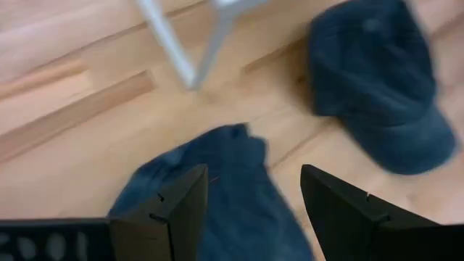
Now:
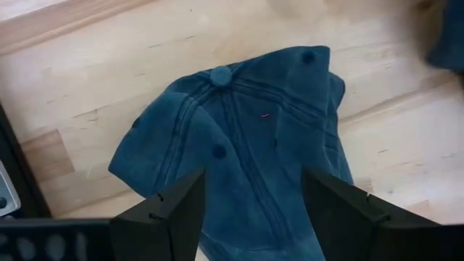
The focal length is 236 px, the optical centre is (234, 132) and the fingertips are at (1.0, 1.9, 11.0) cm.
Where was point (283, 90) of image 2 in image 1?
[222, 158]
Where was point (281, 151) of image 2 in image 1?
[232, 205]
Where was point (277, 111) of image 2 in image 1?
[220, 173]
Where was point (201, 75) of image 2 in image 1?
[158, 160]
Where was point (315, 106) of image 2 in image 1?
[248, 165]
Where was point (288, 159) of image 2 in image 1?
[239, 213]
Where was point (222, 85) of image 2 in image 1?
[176, 164]
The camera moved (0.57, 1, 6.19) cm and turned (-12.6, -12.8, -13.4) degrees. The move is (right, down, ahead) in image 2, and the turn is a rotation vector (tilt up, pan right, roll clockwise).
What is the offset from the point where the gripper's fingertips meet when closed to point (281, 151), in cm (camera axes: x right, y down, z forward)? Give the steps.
Match in image 1: (232, 205)
Lens distortion: small
Without the rotation = (232, 205) rotated by (12.6, 12.8, 13.4) degrees = (274, 156)
Parallax in x = 274 - 281 = -7 px, too small to triangulate
Depth ≈ 18.7 cm
Right of the camera = (x - centre x) × depth / focal length = (281 - 234) × 18.7 / 236 = 3.7 cm
Down from the camera = (y - centre y) × depth / focal length = (151 - 132) × 18.7 / 236 = 1.5 cm
From the fingertips = (right, down, depth) - fingertips = (3.7, 1.5, 18.7) - (1.0, 1.9, 11.0) = (2.7, -0.4, 7.7) cm
If I closed now, would that point be between the fingertips? no
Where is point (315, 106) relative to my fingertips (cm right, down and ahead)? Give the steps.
Match in image 1: (248, 165)
Lens distortion: small
Without the rotation = (248, 165) rotated by (12.6, 12.8, 13.4) degrees = (300, 122)
Parallax in y = 122 - 106 = 16 px
Pixels from centre = 122 - 132 = -10 px
Depth = (focal length × move down - pixels from centre × move ahead) / parallax = (236 × 1 - (-10) × 6.19) / 16 = (236 - (-61.9)) / 16 = 297.9 / 16 = 18.6 cm
Right of the camera = (x - centre x) × depth / focal length = (315 - 234) × 18.6 / 236 = 6.4 cm
Down from the camera = (y - centre y) × depth / focal length = (106 - 132) × 18.6 / 236 = -2.0 cm
From the fingertips = (right, down, depth) - fingertips = (6.4, -2.0, 18.6) - (1.0, 1.9, 11.0) = (5.4, -3.9, 7.6) cm
If I closed now, would that point be between the fingertips? no
